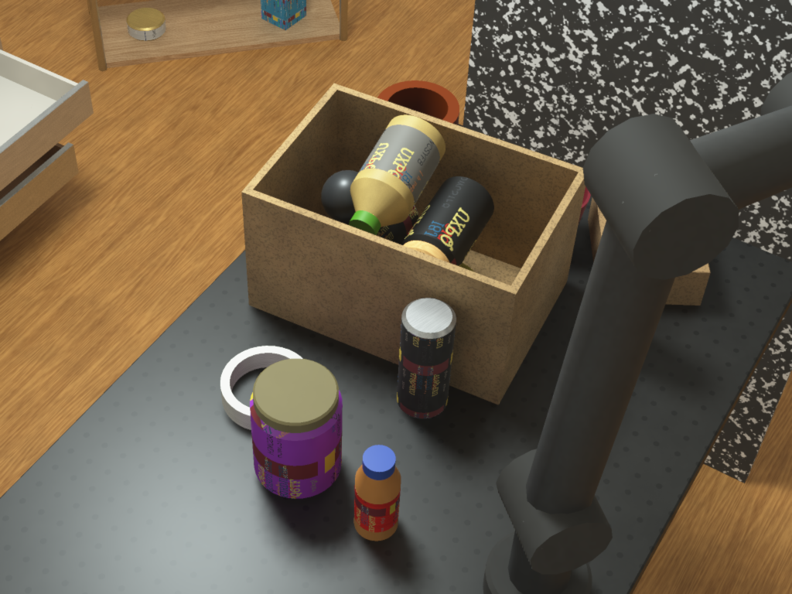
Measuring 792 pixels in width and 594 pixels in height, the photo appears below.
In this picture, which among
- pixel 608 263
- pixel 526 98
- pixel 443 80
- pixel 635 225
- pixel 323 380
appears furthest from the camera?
pixel 443 80

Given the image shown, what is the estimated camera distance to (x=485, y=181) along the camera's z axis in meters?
1.43

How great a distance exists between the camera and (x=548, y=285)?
4.564ft

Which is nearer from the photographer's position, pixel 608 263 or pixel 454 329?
pixel 608 263

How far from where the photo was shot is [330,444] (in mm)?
1233

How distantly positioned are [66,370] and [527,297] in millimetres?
1220

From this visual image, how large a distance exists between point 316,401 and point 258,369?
0.634 ft

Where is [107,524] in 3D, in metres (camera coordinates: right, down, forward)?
(-0.275, 0.217, 1.251)

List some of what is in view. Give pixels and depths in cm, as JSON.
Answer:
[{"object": "jar", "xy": [296, 428], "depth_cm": 119.5}]

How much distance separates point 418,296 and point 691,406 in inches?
12.48

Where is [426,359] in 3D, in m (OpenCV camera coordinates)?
(0.030, 0.061, 1.276)

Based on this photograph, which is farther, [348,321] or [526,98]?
[526,98]

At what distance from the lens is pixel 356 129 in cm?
146.8

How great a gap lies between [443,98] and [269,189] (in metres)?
0.35

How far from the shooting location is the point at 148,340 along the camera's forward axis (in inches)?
92.26

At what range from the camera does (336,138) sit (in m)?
1.49

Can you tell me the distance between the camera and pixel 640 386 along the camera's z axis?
1392mm

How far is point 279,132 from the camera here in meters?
2.74
